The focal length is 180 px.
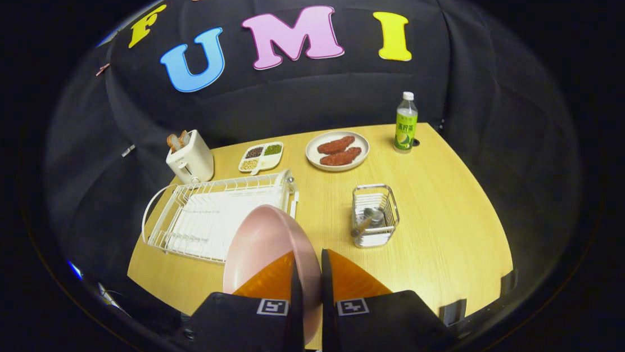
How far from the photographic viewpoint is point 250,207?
0.466 meters

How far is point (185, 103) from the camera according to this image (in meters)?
0.609

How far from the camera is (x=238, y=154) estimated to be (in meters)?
0.686

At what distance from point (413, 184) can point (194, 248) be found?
1.986 feet

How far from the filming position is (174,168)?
1.612ft

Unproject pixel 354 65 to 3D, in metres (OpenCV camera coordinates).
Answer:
(0.161, -0.489, 0.575)

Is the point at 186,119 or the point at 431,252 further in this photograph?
the point at 186,119

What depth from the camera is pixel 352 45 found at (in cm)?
51.2

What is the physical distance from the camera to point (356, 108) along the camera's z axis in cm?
71.2

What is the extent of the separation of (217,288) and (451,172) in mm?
675

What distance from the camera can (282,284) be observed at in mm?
87

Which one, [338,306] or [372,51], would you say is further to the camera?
[372,51]

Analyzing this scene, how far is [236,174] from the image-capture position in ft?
1.927

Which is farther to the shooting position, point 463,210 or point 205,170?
point 205,170

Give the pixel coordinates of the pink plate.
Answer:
[262,243]

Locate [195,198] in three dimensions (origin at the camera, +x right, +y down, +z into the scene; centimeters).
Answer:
(-38.8, 8.4, 52.0)

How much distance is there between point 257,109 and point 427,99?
30.62 inches

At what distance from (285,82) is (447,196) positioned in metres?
0.684

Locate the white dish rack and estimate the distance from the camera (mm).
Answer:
(204, 214), 470 mm

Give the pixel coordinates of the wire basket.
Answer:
[375,214]
